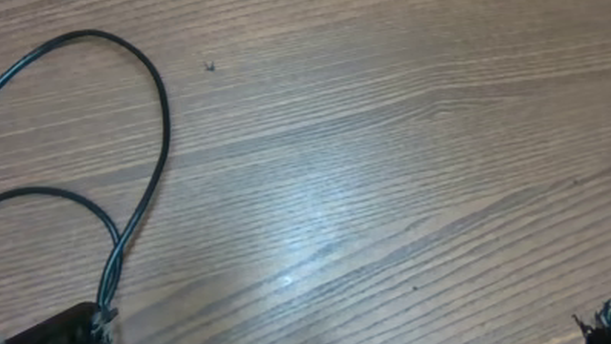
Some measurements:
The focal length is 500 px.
Can you tell how far pixel [422, 79] is from the camera? [inches]
Answer: around 16.6 inches
Can you tell how far pixel [48, 94] is from the camera? [inches]
Answer: around 15.4 inches
Can you tell how far pixel [69, 258] is from the camera? [inches]
Answer: around 14.4 inches
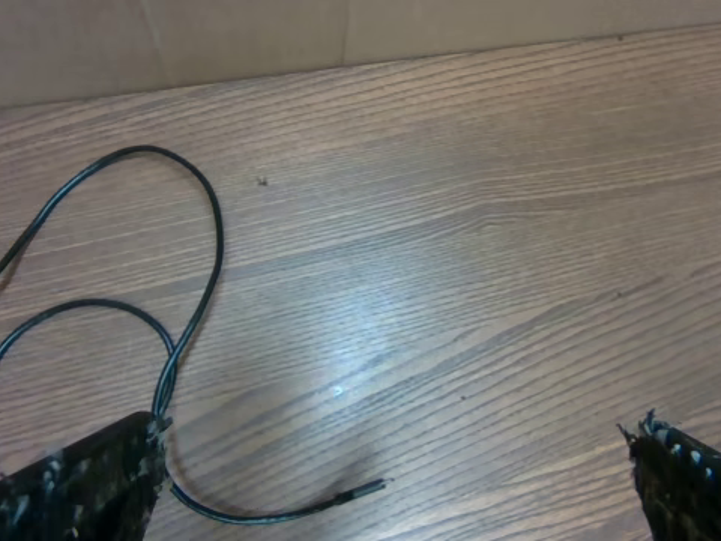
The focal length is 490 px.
Can you tell how far pixel [421, 483] is from the camera? [inches]
Answer: around 14.2 inches
Can you tell how far pixel [236, 386] is from the camera? [inches]
Answer: around 14.4 inches
Can you tell how far pixel [242, 388] is from the camera? [inches]
Answer: around 14.4 inches
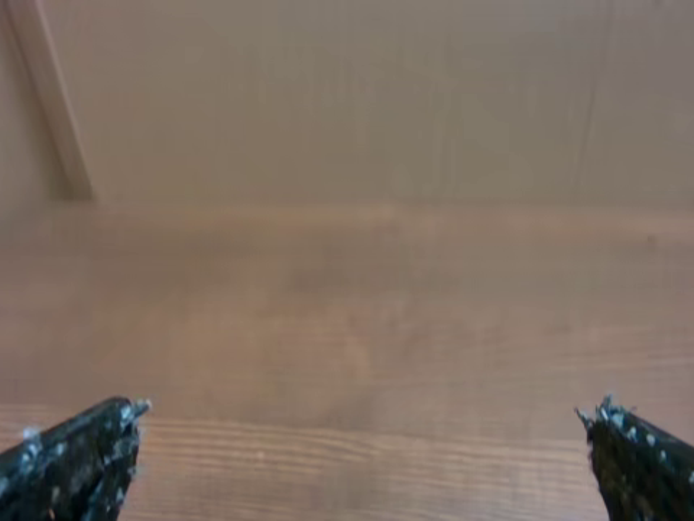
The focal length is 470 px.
Can you tell how far pixel [12, 112] is from the camera? [inches]
Answer: around 25.4 inches
Can you tell how far pixel [380, 152] is from the camera? [inches]
Answer: around 23.8 inches
Can you tell how far pixel [613, 210] is from the camera? [inches]
Answer: around 21.8 inches
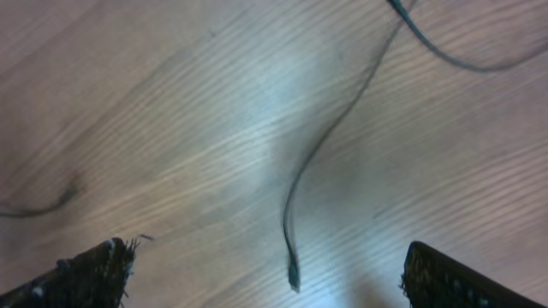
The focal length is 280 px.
Can you tell how far pixel [546, 118] is from the camera? [inches]
Answer: around 12.2 inches
Can you tell how far pixel [56, 202] is from the camera? [inches]
Answer: around 14.9 inches
Can you tell how far pixel [462, 220] is from the camera? [inches]
Answer: around 13.1 inches
